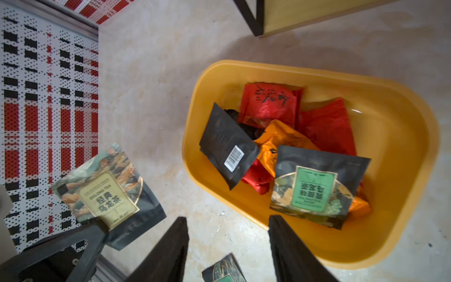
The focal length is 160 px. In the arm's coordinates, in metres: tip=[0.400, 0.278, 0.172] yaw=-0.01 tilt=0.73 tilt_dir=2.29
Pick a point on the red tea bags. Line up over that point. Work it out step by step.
Red tea bags: pixel (268, 105)
Going straight down, the gripper lands at: (274, 189)
Error right in the picture ~ -0.008 m
Error up in the picture ~ 0.100 m
Picture right, in the arm's axes = (cos(yaw), sin(yaw)) = (cos(-0.01), sin(-0.01)) = (1.000, -0.010)
Picture up, in the arm's axes = (-sin(yaw), cos(yaw)) = (0.010, 1.000)
Move = error right * picture right + error up * picture up = -0.008 * (1.000, -0.010) + 0.100 * (0.010, 1.000) = (-0.007, 0.100) m
Goal = tip + move = (0.400, 0.278) + (-0.007, 0.100) = (0.393, 0.378) m
Distance to move = sqrt((-0.007)**2 + 0.100**2) = 0.100 m
Lined up before moving (within 0.02 m)? 0.100 >= 0.02, so no
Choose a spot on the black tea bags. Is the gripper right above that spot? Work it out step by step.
Black tea bags: pixel (227, 143)
Going straight down, the gripper lands at: (274, 189)
Error right in the picture ~ -0.061 m
Error up in the picture ~ 0.052 m
Picture right, in the arm's axes = (cos(yaw), sin(yaw)) = (cos(-0.01), sin(-0.01)) = (1.000, -0.010)
Picture up, in the arm's axes = (-sin(yaw), cos(yaw)) = (0.010, 1.000)
Move = error right * picture right + error up * picture up = -0.061 * (1.000, -0.010) + 0.052 * (0.010, 1.000) = (-0.060, 0.053) m
Goal = tip + move = (0.400, 0.278) + (-0.060, 0.053) = (0.340, 0.331) m
Distance to move = sqrt((-0.060)**2 + 0.053**2) = 0.080 m
Lined up (within 0.02 m)? 0.080 >= 0.02, so no
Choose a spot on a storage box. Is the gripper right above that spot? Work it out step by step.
Storage box: pixel (402, 136)
Going straight down, the gripper lands at: (274, 189)
Error right in the picture ~ 0.120 m
Error up in the picture ~ 0.057 m
Picture right, in the arm's axes = (cos(yaw), sin(yaw)) = (cos(-0.01), sin(-0.01)) = (1.000, -0.010)
Picture up, in the arm's axes = (-sin(yaw), cos(yaw)) = (0.010, 1.000)
Move = error right * picture right + error up * picture up = 0.120 * (1.000, -0.010) + 0.057 * (0.010, 1.000) = (0.121, 0.056) m
Goal = tip + move = (0.400, 0.278) + (0.121, 0.056) = (0.521, 0.334) m
Distance to move = sqrt(0.121**2 + 0.056**2) = 0.133 m
Lined up (within 0.02 m)? 0.133 >= 0.02, so no
